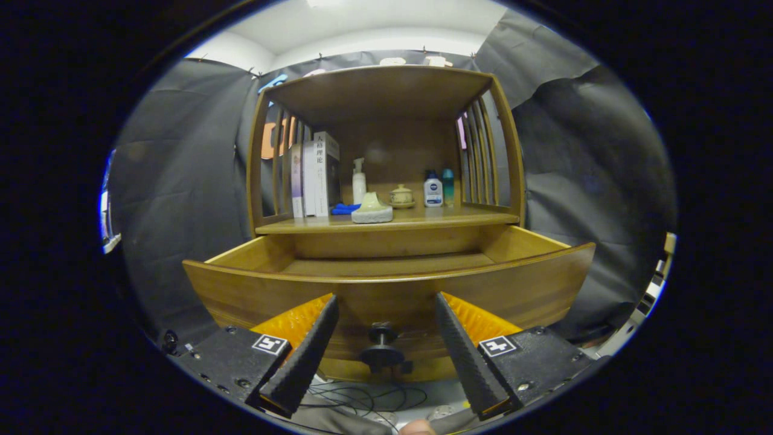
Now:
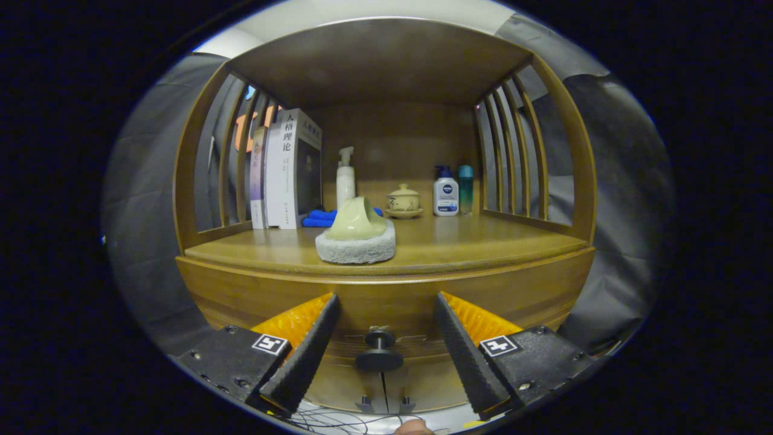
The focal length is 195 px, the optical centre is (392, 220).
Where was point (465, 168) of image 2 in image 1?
[447, 171]
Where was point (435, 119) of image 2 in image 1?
[424, 133]
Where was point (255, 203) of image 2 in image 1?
[296, 199]
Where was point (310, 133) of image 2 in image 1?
[332, 148]
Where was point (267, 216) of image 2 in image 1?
[306, 208]
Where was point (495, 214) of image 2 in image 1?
[471, 204]
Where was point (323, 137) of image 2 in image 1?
[340, 149]
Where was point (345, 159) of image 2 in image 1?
[358, 167]
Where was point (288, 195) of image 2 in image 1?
[323, 193]
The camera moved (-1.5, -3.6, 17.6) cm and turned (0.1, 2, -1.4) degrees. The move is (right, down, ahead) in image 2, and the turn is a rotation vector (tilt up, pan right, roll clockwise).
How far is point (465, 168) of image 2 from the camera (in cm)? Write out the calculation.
Match in image 1: (447, 171)
Lens distortion: too large to triangulate
Depth ~ 43.9 cm
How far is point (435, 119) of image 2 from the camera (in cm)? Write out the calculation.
Match in image 1: (424, 133)
Lens distortion: too large to triangulate
Depth ~ 45.2 cm
